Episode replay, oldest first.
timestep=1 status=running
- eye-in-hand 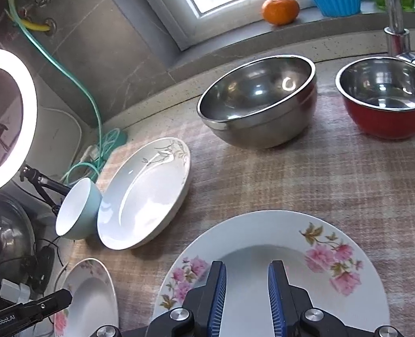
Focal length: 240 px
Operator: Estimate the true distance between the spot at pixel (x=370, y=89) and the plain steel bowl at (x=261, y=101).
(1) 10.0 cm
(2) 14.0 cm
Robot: 2
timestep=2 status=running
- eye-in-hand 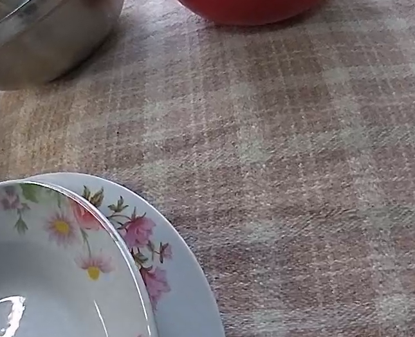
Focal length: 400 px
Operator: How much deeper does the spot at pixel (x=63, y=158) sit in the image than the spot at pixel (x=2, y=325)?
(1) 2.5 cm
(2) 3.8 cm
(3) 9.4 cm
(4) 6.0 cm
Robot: 4
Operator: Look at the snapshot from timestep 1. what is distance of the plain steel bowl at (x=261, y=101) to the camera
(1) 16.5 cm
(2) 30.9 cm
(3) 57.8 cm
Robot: 2
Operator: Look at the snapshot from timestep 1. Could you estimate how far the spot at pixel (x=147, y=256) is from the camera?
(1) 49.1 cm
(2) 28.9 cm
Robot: 2
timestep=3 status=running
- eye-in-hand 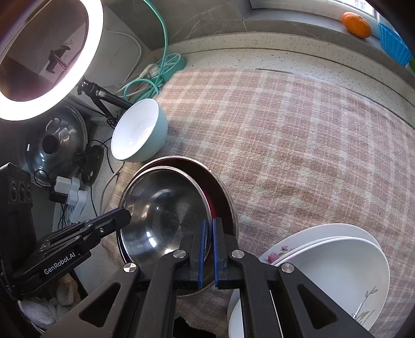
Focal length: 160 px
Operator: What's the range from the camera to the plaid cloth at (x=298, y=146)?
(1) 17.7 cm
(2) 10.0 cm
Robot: 1
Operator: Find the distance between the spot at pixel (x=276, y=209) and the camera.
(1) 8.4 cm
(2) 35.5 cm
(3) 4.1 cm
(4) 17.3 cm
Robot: 4
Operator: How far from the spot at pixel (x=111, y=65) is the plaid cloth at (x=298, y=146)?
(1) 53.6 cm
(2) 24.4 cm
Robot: 1
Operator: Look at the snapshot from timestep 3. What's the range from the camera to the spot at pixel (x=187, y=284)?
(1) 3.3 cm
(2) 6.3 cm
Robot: 2
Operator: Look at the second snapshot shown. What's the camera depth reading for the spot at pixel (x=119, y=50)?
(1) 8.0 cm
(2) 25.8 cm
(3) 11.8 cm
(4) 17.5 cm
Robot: 2
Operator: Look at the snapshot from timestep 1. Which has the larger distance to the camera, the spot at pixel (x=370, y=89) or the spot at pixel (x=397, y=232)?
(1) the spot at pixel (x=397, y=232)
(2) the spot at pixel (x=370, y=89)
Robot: 2
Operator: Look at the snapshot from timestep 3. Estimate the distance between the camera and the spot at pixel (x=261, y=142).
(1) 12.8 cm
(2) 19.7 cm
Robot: 2
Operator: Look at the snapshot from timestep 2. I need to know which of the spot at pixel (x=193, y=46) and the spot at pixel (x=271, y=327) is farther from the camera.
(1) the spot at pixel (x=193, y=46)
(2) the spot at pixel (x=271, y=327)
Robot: 1
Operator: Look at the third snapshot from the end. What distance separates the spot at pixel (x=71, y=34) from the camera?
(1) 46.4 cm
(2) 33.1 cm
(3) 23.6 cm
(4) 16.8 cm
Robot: 1
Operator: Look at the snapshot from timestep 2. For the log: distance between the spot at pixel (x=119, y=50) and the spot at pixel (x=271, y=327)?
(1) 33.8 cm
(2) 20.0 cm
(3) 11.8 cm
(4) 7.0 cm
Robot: 2
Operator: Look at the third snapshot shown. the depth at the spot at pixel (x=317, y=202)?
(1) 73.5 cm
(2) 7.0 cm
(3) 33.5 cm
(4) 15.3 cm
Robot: 4
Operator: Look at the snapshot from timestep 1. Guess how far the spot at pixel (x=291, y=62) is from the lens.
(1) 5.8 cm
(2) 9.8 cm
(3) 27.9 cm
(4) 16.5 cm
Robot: 3
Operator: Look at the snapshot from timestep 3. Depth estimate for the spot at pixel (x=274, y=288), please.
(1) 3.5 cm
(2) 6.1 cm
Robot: 2
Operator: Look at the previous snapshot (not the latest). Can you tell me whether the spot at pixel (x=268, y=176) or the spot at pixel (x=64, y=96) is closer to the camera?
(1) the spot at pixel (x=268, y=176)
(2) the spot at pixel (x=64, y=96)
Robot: 1
